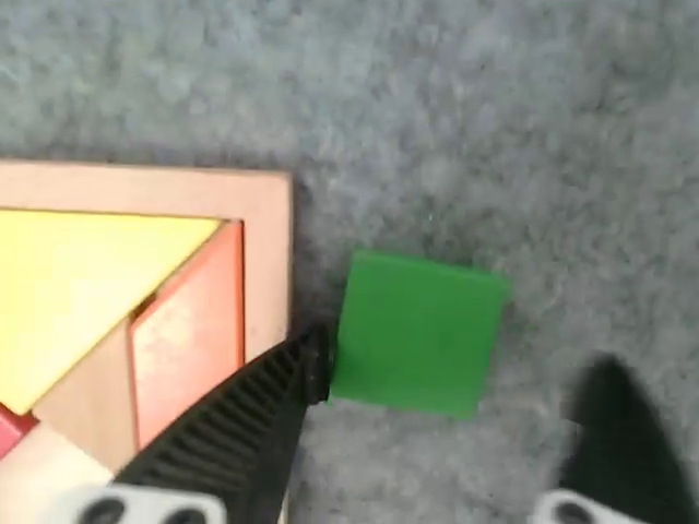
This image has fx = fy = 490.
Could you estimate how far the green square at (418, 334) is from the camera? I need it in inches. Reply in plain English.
Maybe 5 inches.
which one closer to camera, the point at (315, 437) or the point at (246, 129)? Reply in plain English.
The point at (246, 129) is closest.
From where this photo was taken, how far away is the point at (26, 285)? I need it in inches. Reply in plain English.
I'd say 5 inches.
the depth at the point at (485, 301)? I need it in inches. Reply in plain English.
I'd say 5 inches.
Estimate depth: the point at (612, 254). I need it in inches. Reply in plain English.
Roughly 5 inches.
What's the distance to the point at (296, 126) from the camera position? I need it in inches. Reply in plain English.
The camera is 5 inches from the point at (296, 126).
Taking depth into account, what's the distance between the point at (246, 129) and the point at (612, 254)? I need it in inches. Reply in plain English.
4 inches or so.
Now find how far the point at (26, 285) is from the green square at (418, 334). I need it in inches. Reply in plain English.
roughly 4 inches
